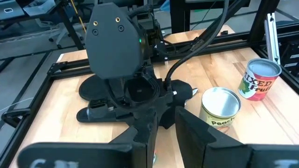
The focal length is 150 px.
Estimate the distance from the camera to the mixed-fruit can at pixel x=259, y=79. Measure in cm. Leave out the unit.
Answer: 32.7
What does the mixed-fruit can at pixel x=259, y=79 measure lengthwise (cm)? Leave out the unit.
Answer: 10.3
